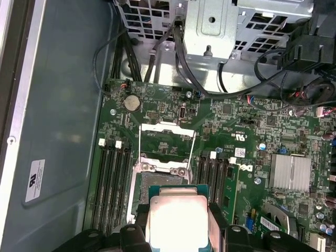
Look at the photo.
distance from the finned heatsink at pixel column 290, row 172 to the cpu cover at pixel column 166, row 138 is roughly 6.2 inches
The finned heatsink at pixel column 290, row 172 is roughly 1.8 inches across.
The estimated depth of the finned heatsink at pixel column 290, row 172 from the camera is 9.9 inches.
